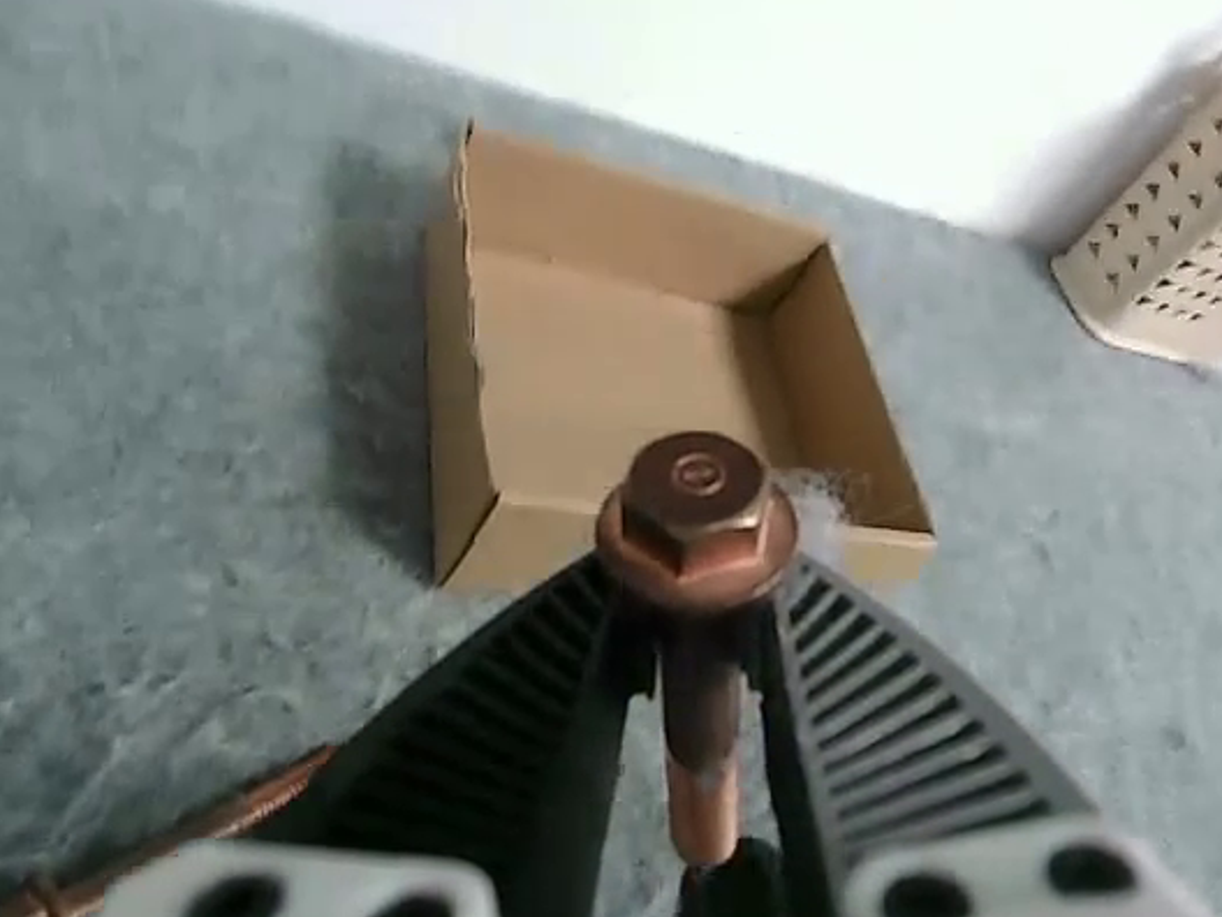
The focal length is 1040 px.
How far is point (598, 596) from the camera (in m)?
0.115
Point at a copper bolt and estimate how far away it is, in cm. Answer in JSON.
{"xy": [42, 915], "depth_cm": 19.7}
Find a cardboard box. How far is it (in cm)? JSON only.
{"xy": [612, 311], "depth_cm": 40.4}
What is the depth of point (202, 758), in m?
0.239
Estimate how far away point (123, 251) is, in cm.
31.1
